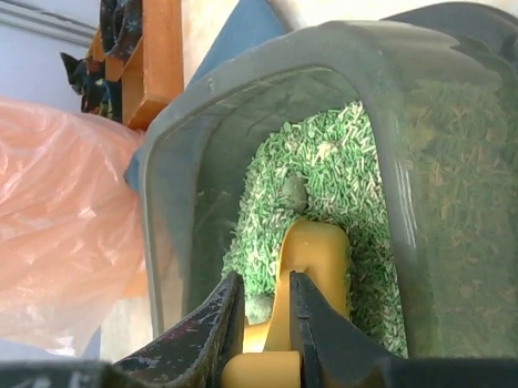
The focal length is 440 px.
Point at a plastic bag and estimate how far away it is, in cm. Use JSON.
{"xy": [36, 236], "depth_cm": 40.3}
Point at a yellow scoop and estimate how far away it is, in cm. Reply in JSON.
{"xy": [315, 247], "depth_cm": 21.5}
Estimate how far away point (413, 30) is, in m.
0.137
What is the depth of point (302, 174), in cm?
27.9
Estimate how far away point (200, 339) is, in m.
0.087
